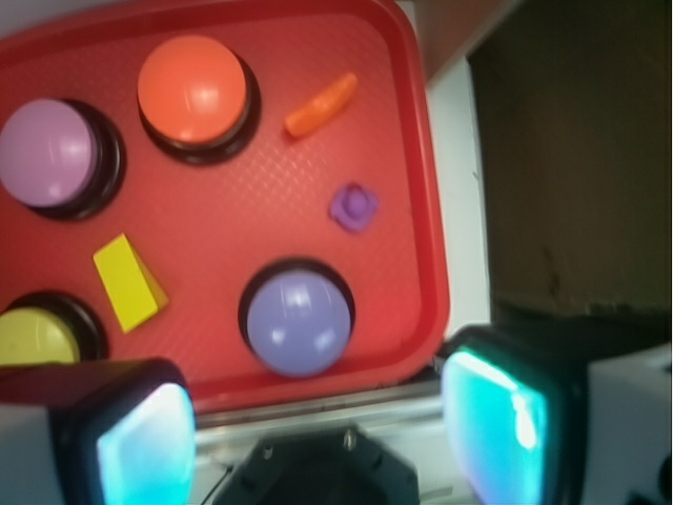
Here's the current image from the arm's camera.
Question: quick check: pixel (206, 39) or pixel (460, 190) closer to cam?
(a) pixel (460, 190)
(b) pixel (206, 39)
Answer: b

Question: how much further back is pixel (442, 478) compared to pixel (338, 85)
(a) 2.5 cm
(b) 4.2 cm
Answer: b

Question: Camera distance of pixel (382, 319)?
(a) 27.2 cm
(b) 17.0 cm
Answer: a

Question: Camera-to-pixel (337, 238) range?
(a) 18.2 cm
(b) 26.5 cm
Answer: b

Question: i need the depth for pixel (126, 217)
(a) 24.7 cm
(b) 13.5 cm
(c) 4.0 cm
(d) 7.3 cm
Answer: a

